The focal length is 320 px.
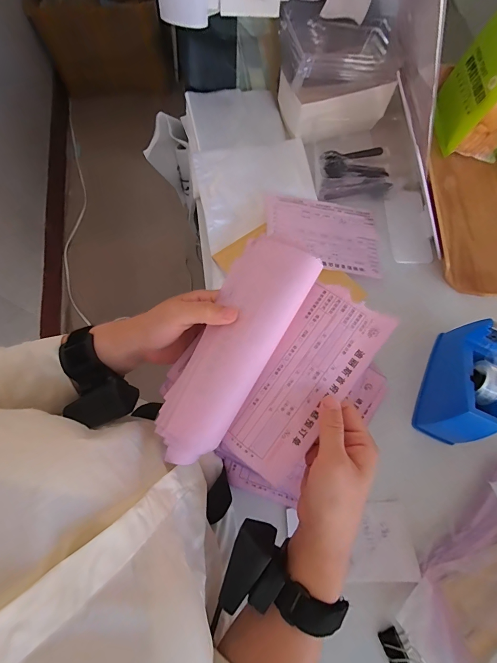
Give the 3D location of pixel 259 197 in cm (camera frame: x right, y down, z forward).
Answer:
(1.6, -20.0, 47.9)

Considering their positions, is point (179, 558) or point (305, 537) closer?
point (179, 558)

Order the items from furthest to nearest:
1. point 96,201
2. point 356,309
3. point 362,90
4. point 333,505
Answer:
point 96,201
point 362,90
point 356,309
point 333,505

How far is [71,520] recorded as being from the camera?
17.4 cm

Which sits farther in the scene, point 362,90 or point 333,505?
point 362,90

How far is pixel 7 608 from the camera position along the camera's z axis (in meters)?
0.14

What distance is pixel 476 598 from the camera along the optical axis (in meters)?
0.34

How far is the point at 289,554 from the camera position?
10.90 inches

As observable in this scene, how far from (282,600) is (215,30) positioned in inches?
32.54

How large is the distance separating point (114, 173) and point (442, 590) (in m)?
1.84

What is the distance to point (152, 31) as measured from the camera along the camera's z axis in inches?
56.73

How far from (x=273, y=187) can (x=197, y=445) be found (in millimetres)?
388

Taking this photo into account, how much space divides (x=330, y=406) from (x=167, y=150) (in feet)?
2.05

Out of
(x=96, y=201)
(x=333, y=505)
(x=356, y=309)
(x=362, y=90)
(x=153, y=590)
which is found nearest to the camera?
(x=153, y=590)

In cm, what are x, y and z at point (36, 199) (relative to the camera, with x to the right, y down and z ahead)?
(-79.2, -49.4, 119.7)

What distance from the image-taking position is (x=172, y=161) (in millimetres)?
694

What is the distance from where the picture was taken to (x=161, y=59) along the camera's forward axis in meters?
1.54

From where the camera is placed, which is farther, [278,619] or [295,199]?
[295,199]

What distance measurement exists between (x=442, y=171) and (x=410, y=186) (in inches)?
2.88

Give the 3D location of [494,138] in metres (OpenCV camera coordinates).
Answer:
(0.395, -0.309, 0.514)

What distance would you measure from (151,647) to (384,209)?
1.847 feet

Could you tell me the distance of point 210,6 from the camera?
410 millimetres

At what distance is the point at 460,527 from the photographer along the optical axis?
37.4 cm
